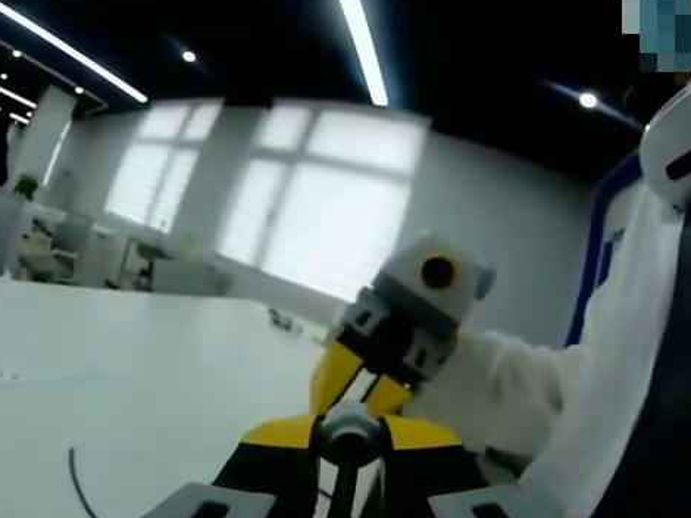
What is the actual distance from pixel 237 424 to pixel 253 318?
41.28 inches

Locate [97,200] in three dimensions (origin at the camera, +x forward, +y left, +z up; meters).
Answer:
(3.287, 3.462, 0.867)

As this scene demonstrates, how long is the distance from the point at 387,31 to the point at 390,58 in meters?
0.280

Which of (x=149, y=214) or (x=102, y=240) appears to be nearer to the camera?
(x=102, y=240)

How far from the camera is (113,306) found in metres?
0.864

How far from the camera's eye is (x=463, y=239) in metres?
2.279

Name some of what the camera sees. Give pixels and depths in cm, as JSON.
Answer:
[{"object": "gland", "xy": [352, 428], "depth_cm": 9.4}]

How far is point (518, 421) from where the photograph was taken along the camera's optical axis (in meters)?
0.270

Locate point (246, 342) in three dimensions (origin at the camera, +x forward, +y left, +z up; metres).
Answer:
(1.129, 0.384, -0.317)

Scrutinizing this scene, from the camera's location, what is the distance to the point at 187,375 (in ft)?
2.180

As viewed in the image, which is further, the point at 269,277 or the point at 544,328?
the point at 269,277

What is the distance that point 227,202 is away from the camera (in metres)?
2.773

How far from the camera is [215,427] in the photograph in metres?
0.502

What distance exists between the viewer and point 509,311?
212.6cm

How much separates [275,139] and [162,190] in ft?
4.748

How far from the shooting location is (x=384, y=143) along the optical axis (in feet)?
8.278

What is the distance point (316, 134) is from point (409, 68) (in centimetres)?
102.0

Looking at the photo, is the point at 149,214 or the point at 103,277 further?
the point at 149,214
